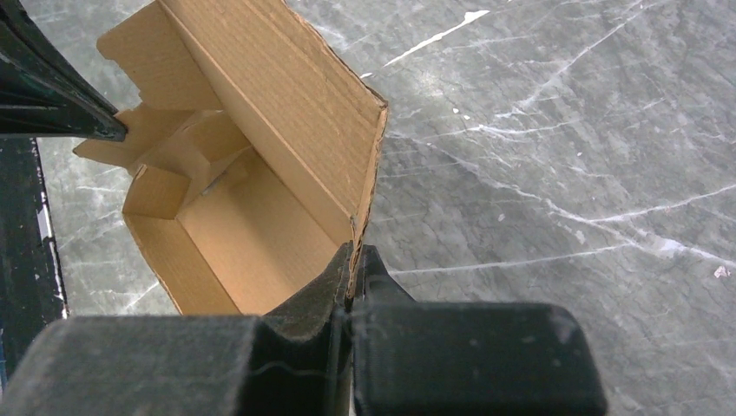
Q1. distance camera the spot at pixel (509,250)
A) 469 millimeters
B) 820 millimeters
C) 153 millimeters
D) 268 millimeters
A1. D

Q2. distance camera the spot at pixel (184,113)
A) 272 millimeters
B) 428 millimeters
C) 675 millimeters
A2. A

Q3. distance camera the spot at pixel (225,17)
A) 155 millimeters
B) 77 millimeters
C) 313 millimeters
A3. A

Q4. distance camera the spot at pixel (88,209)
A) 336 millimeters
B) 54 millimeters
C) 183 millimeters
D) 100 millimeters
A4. A

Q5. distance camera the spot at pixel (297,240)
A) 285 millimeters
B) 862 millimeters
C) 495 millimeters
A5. A

